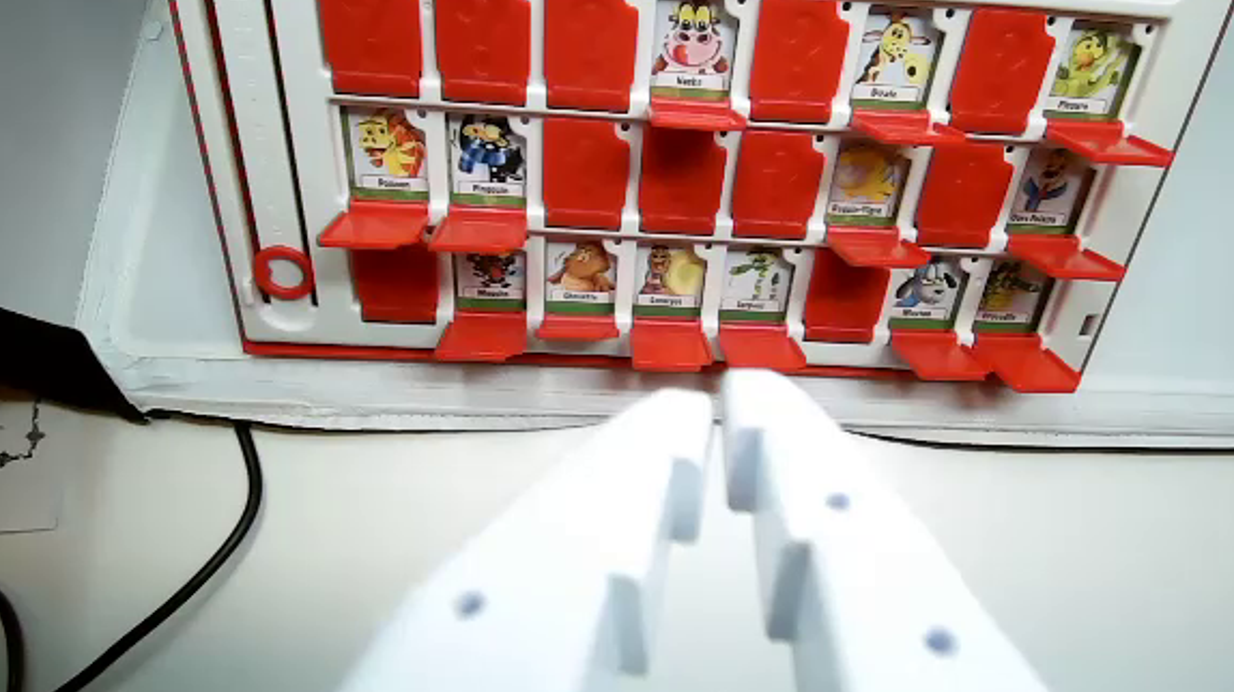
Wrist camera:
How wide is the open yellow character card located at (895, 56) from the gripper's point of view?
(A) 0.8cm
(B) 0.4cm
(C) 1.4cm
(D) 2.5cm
(D)
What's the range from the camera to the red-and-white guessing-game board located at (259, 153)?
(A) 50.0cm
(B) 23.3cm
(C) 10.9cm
(B)
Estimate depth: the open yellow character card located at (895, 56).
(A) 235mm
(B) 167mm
(A)
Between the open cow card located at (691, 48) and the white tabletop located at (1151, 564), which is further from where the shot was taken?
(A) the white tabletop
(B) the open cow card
(A)
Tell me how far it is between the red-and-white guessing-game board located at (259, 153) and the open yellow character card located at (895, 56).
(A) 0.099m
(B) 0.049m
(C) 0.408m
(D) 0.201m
(D)
